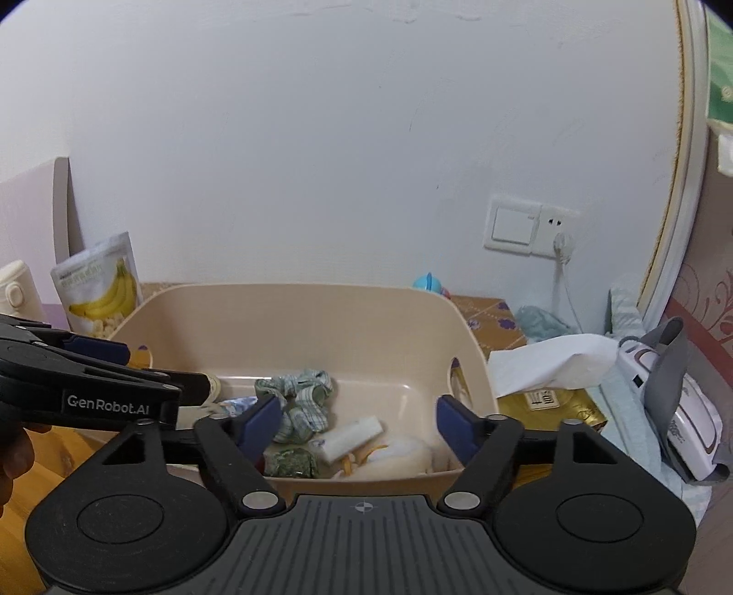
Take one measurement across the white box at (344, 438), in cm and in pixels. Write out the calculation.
Real size: about 2.5 cm
Opposite edges: (338, 428), (352, 452)
Size in the image = sqrt((352 - 338)^2 + (452 - 428)^2) = 28 px
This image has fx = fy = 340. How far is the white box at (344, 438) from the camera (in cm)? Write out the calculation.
Distance from the camera = focal length * real size / size in the image = 340 * 2.5 / 28 = 30.4 cm
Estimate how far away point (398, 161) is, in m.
0.46
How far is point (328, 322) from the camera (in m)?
0.34
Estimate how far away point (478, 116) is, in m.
0.41
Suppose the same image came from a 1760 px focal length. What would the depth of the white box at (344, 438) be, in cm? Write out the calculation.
Distance from the camera = focal length * real size / size in the image = 1760 * 2.5 / 28 = 157.1 cm
